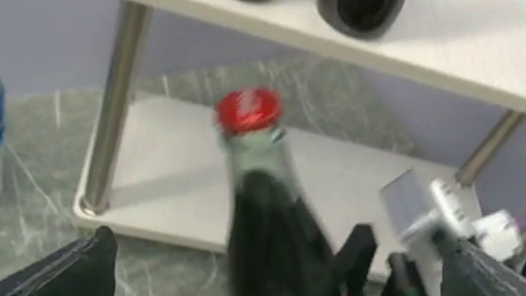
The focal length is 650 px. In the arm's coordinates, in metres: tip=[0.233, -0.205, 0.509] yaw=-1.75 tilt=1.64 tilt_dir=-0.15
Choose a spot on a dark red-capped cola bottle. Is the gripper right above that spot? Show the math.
Dark red-capped cola bottle: pixel (275, 286)
Where the gripper would land: below the image
Offset right in the image ≈ 0.041 m
Offset up in the image ≈ 0.080 m
Image right, in the arm's axes = (cos(yaw), sin(yaw)) = (cos(-1.75), sin(-1.75)) = (-0.178, -0.984)
Image up, in the arm's axes = (-sin(yaw), cos(yaw)) = (0.984, -0.178)
Move = offset right · image right + offset up · image up = 0.041 · (-0.178, -0.984) + 0.080 · (0.984, -0.178) = (0.071, -0.055) m
Goal = tip + move = (0.233, -0.205) + (0.071, -0.055) = (0.304, -0.260) m
Length of the move = √(0.071² + (-0.055)²) = 0.090 m
Lined up (within 0.02 m)? 0.090 ≥ 0.02, so no
